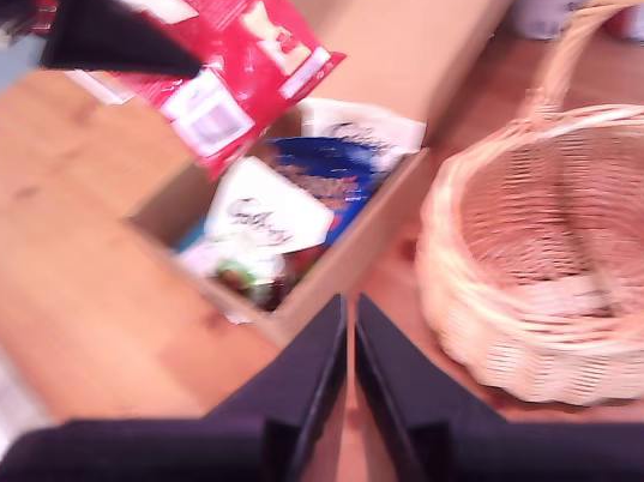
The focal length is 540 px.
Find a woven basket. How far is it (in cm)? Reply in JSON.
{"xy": [566, 257], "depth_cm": 45.2}
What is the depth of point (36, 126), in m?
0.748
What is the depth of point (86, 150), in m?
0.690
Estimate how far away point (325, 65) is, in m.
0.356
